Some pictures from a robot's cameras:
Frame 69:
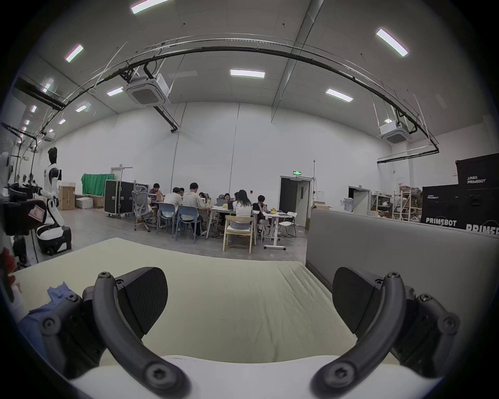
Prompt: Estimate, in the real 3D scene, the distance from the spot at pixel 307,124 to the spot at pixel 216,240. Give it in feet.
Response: 21.2

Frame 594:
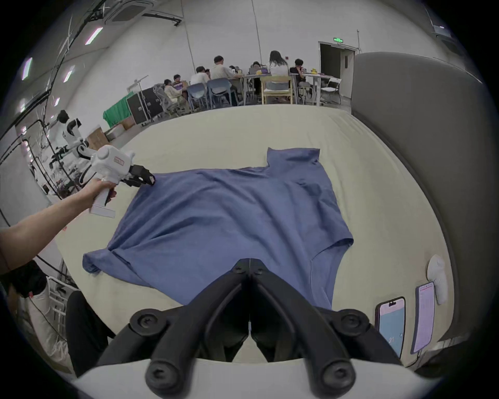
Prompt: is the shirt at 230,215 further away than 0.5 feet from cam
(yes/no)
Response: Yes

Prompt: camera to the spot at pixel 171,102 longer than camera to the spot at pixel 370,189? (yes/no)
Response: Yes

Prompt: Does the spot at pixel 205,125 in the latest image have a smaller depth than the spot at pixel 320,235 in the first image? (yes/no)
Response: Yes

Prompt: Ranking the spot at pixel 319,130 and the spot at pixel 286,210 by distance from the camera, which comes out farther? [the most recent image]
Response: spot at pixel 319,130

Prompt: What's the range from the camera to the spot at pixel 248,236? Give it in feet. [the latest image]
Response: 1.0

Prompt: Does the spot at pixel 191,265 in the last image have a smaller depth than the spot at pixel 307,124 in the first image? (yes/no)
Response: Yes

